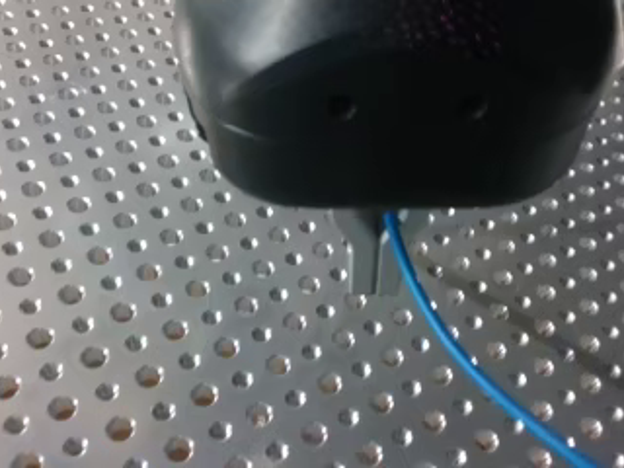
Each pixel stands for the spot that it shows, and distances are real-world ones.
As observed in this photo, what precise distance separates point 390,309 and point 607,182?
16.0 cm

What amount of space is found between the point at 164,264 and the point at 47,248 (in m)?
0.04

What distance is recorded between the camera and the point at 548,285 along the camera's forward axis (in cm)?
26.5

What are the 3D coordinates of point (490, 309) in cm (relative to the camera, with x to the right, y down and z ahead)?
(7.8, 3.3, 25.4)

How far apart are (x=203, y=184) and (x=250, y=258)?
45 mm

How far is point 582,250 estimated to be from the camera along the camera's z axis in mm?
284

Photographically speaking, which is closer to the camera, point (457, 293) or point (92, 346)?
point (92, 346)

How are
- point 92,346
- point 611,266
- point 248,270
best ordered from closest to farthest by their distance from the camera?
point 92,346 → point 248,270 → point 611,266

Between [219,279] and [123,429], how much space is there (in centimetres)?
6.7

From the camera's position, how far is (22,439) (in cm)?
18.6

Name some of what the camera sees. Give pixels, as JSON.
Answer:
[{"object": "blue cable", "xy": [484, 390]}]

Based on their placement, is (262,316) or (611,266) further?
(611,266)

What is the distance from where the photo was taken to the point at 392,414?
212 millimetres

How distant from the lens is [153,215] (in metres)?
0.25

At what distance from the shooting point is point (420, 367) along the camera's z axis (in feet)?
0.74

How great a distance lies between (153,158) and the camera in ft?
0.90

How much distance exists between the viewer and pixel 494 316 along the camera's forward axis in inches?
10.03

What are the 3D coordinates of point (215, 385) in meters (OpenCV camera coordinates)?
(-0.034, 0.053, 0.208)
